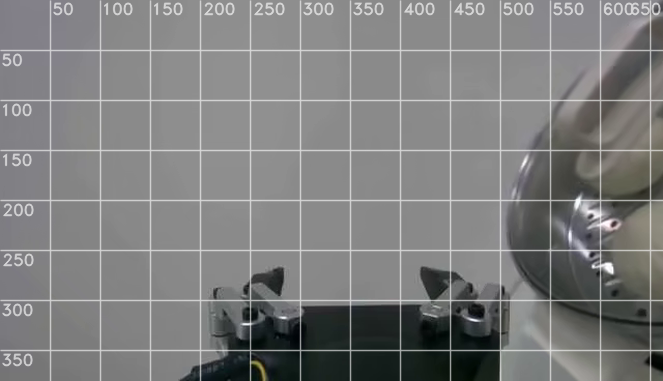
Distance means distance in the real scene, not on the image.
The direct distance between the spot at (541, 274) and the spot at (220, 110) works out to 0.518 m.
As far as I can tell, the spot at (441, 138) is 0.573 m from the camera.
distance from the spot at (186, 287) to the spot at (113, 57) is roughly 0.430 m
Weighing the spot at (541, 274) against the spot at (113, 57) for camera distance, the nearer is the spot at (541, 274).
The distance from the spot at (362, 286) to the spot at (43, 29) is 0.707 m.
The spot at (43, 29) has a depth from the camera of 0.568 m.
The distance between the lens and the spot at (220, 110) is 0.584 m.
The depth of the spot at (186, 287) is 0.662 m.
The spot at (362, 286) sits 0.645 m from the camera.
